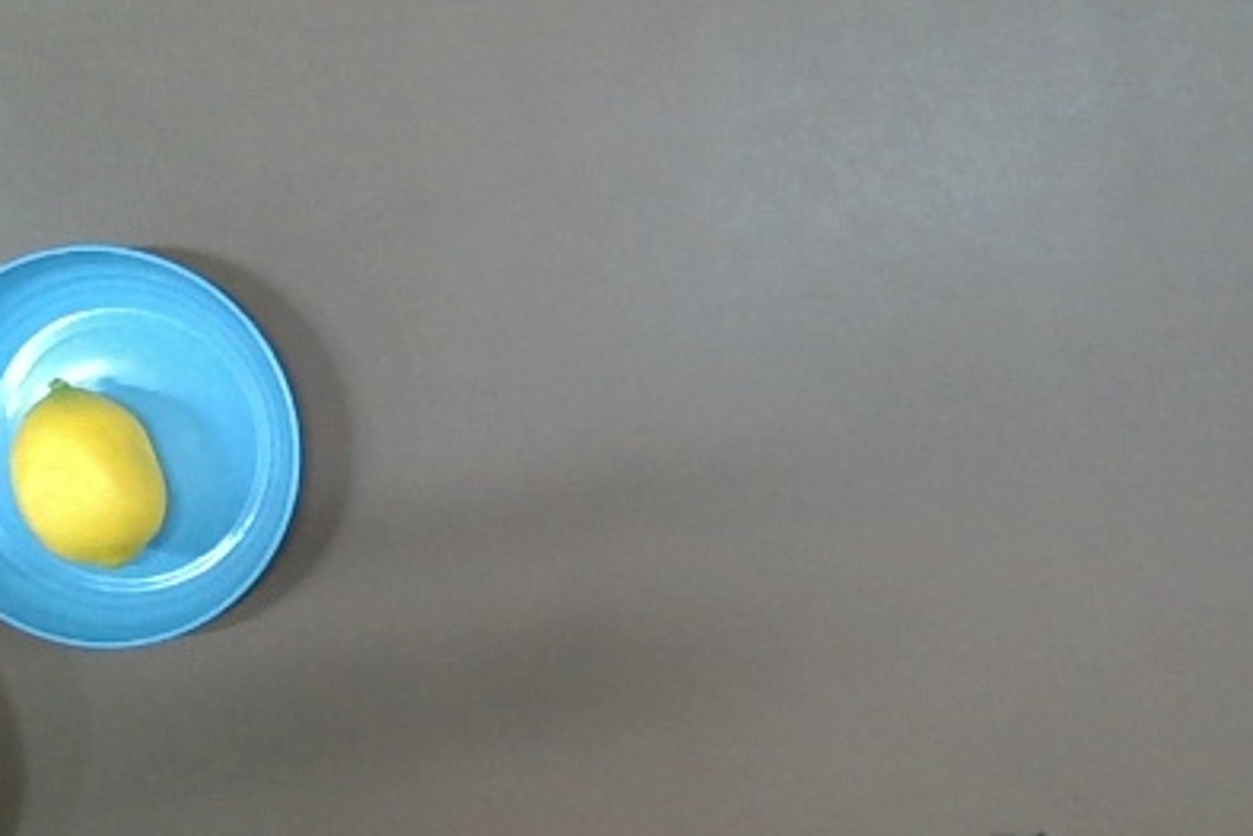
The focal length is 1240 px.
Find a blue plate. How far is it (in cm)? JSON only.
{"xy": [116, 322], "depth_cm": 60.8}
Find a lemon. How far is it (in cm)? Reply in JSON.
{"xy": [87, 475], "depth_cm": 56.2}
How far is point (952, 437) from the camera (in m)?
0.621
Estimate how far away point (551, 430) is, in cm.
62.1
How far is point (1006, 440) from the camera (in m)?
0.621
